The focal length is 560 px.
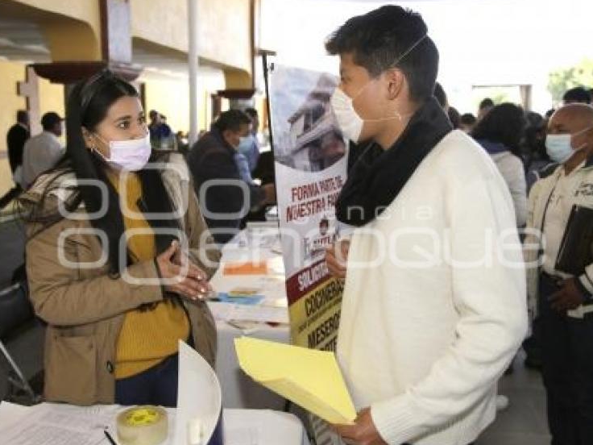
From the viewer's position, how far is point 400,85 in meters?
1.09

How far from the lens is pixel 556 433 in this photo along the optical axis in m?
2.30

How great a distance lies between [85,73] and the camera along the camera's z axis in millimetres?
4273

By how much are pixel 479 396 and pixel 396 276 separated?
10.1 inches

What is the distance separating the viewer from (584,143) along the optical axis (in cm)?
218

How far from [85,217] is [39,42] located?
7.31 m

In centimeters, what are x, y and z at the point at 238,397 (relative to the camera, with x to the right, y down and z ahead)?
(-22, 66, 212)

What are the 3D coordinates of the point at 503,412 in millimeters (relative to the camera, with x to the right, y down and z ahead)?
(1068, 981, 2926)

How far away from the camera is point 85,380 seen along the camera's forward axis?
1.41 metres

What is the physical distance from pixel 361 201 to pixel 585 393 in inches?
61.0

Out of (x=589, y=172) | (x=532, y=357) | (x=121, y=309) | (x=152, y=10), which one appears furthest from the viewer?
(x=152, y=10)

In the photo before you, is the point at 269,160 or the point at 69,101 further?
the point at 269,160

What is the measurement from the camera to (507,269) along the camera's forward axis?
966 millimetres

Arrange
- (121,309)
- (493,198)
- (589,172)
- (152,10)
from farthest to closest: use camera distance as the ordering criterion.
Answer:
(152,10) → (589,172) → (121,309) → (493,198)

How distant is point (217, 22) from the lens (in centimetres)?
817

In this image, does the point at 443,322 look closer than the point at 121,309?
Yes

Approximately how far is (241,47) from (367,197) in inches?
351

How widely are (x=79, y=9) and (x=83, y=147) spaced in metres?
3.13

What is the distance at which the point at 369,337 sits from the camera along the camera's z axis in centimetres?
112

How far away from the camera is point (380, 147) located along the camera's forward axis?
124 centimetres

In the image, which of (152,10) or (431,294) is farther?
(152,10)

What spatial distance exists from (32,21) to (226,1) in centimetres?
449

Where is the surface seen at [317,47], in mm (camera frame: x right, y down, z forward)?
(56, -460, 1476)
